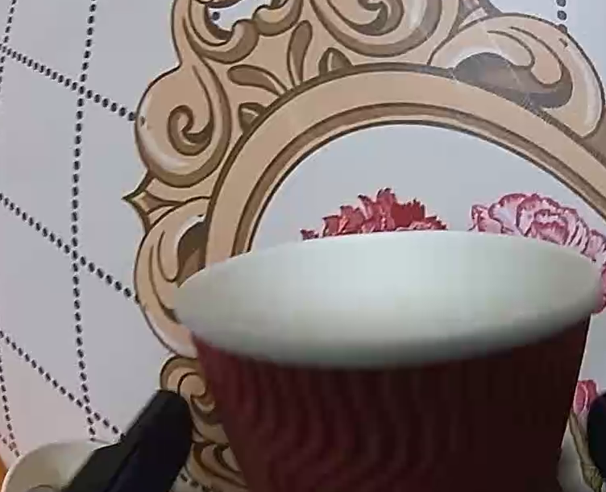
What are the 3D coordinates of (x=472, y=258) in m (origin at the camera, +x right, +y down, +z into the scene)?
(0.049, 0.004, 0.139)

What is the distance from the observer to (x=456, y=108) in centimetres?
14.3

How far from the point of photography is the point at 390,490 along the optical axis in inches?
2.94

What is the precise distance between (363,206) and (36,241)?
0.459 ft

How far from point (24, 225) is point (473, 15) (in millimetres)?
195

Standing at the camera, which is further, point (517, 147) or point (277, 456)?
point (517, 147)

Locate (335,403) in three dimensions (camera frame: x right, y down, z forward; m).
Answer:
(0.004, 0.023, 0.071)

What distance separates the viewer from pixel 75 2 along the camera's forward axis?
17.9 centimetres

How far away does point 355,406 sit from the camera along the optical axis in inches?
2.76

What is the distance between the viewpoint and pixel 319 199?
0.16 metres

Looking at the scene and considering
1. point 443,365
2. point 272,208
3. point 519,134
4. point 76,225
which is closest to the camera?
point 443,365

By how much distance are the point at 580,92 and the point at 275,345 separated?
0.12 metres

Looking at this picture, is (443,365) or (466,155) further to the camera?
(466,155)

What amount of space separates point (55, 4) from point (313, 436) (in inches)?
8.22

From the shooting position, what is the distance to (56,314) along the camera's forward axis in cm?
19.1

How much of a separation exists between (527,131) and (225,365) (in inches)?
4.45

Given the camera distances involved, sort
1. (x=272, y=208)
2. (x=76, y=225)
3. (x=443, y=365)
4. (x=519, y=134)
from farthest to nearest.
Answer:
(x=76, y=225), (x=272, y=208), (x=519, y=134), (x=443, y=365)

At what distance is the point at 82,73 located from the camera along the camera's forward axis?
0.589ft

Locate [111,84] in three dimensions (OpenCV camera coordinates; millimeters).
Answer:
(-76, -61, 176)

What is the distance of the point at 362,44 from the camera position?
150mm

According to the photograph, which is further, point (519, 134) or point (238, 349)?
point (519, 134)

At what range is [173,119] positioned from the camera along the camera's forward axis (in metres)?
0.17

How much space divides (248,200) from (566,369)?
0.11 meters
